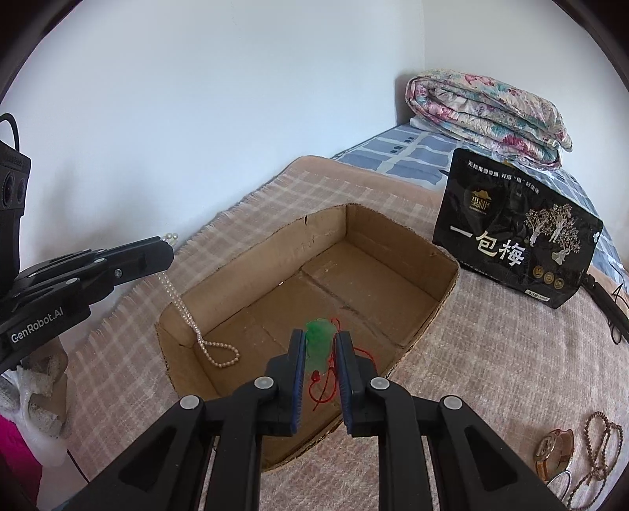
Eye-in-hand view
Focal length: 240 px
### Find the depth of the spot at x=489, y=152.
Its depth is about 671 millimetres.

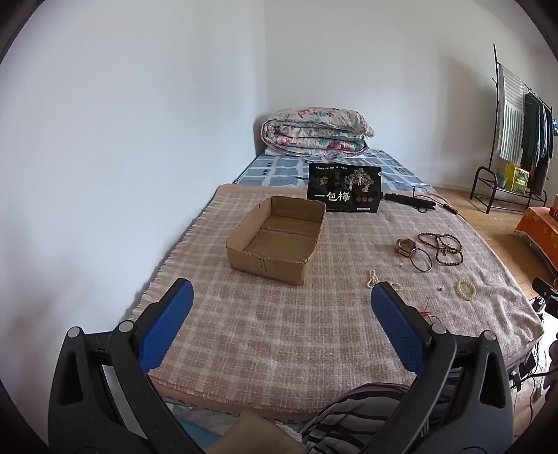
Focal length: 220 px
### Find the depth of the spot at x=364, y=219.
Its depth is about 610 millimetres.

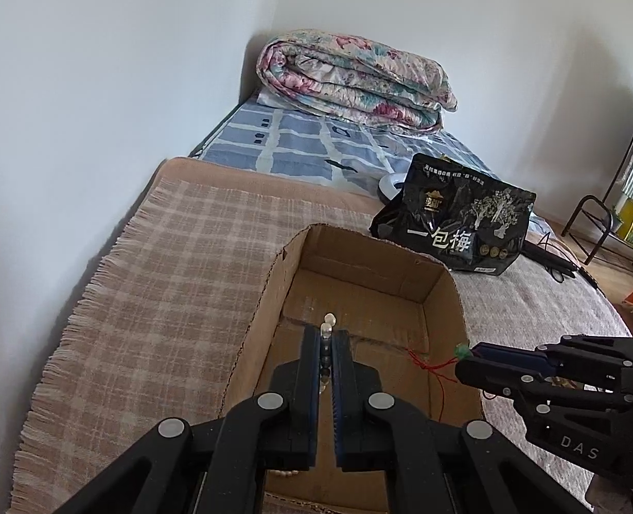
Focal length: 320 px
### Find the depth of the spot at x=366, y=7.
Its depth is about 1141 millimetres.

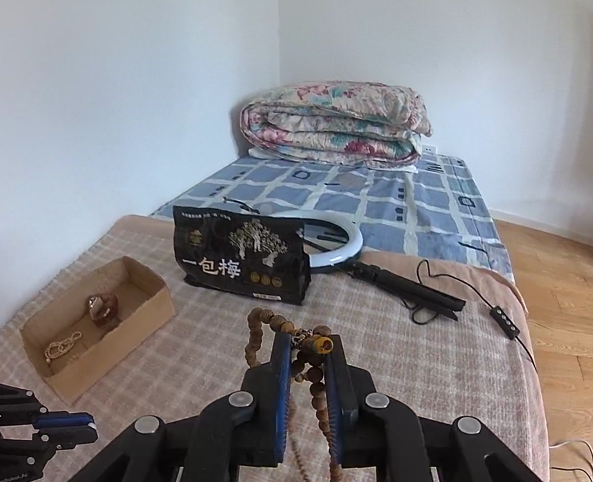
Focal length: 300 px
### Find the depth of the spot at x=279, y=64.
Its depth is about 1466 millimetres.

